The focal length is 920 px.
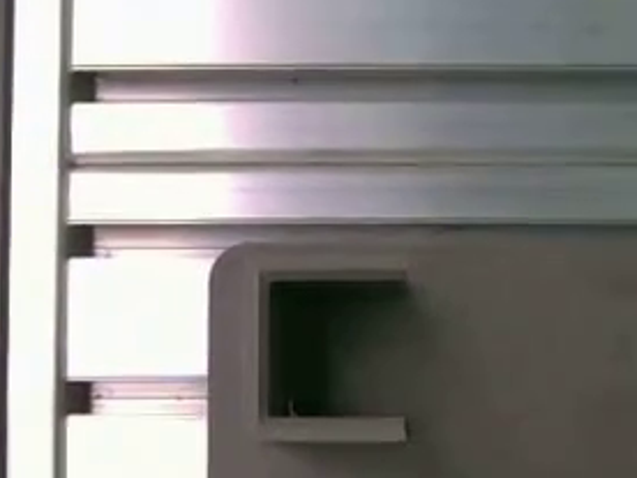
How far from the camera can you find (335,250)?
234mm

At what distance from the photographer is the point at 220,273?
0.23m

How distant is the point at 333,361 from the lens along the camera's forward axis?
22.6 cm

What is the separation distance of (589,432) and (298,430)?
0.08 meters

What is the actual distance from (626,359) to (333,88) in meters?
0.10

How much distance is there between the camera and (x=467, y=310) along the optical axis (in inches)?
8.89

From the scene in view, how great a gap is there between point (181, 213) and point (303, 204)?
0.104ft

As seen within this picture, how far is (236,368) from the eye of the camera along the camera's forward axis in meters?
0.23

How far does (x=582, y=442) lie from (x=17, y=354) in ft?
0.48

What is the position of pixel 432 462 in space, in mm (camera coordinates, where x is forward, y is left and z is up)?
(219, -28, -55)

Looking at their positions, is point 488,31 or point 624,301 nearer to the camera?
point 624,301

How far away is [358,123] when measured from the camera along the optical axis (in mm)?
243

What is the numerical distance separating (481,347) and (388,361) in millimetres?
23

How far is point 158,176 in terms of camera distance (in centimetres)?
24.4

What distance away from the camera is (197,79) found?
0.25m

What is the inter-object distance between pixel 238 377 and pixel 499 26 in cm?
11.3

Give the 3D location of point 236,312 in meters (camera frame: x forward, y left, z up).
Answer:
(0.229, 0.020, -0.019)

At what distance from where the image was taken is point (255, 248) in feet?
0.76

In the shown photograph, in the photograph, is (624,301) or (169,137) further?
(169,137)

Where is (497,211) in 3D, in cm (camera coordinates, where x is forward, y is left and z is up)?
(23.6, -4.6, 0.7)
